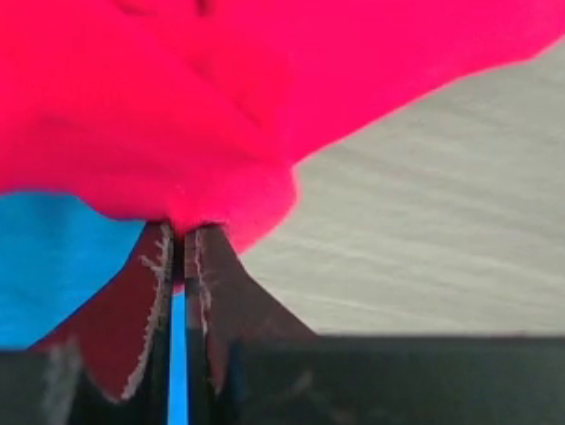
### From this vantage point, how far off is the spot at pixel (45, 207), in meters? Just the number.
0.208

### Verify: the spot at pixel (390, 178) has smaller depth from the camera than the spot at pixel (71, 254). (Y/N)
N.

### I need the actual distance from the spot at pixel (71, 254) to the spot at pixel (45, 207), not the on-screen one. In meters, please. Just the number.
0.016

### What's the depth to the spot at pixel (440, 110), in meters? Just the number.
0.404

